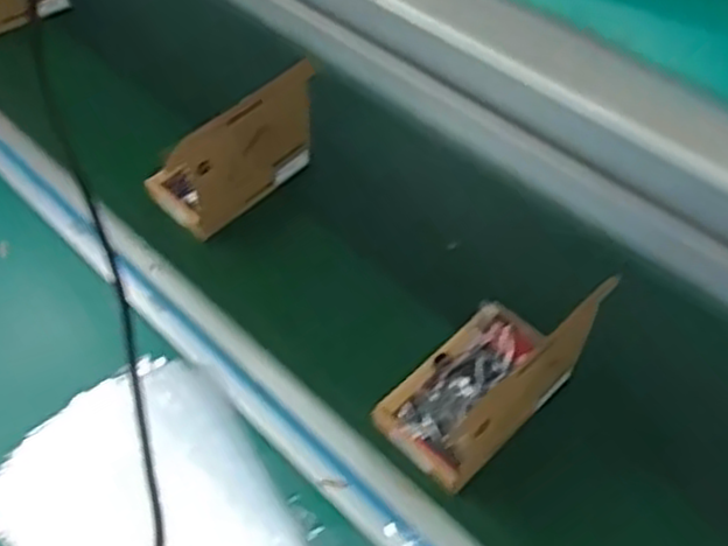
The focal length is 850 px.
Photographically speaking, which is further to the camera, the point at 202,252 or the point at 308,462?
the point at 202,252

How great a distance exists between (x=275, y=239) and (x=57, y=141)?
1.476 ft

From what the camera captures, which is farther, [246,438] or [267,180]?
[267,180]

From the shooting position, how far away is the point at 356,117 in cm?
74.3

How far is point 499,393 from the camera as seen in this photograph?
20.60 inches

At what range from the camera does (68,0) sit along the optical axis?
942 millimetres

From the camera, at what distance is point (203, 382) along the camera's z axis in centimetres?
64.8

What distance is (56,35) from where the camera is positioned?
38.13 inches

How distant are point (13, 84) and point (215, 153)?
0.462m

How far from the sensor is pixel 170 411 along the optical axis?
2.053ft

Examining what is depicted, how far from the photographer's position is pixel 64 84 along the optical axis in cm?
102.6

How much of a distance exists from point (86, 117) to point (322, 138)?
43.9cm

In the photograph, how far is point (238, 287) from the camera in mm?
790

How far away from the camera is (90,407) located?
63.5 centimetres

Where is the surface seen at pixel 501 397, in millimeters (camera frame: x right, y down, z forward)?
(84, 77, 526)

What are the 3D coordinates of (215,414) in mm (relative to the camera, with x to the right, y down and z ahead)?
(-111, 105, 629)

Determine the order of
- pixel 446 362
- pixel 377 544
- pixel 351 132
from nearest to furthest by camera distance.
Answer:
pixel 377 544 → pixel 446 362 → pixel 351 132

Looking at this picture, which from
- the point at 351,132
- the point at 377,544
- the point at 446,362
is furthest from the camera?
the point at 351,132

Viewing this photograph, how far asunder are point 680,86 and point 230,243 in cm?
58.4

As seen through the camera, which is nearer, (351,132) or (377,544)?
(377,544)

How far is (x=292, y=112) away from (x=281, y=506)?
0.326 meters

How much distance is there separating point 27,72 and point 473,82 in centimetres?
85.5

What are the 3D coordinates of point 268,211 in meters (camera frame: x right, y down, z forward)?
(-0.088, -0.057, 0.785)
